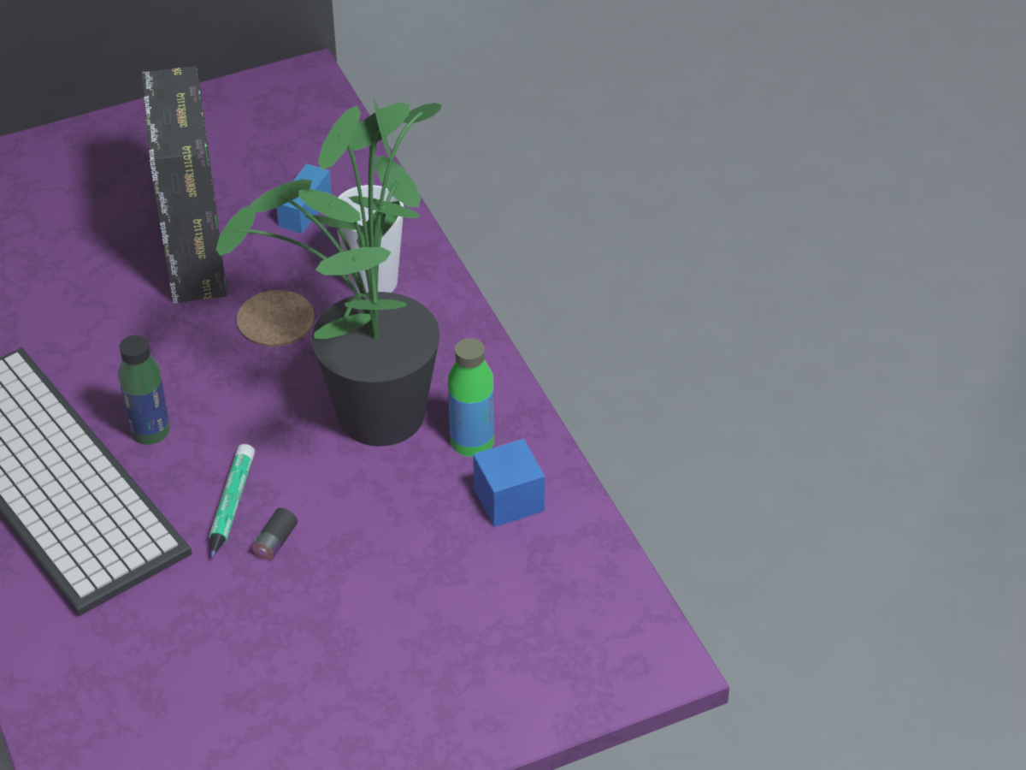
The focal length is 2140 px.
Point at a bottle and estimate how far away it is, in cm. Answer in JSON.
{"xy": [470, 399], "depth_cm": 219.6}
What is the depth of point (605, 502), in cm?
221.4
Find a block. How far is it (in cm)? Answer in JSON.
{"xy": [509, 482], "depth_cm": 215.9}
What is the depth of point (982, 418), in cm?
315.4
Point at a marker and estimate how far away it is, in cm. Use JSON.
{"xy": [231, 497], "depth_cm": 219.7}
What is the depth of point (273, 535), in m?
2.153
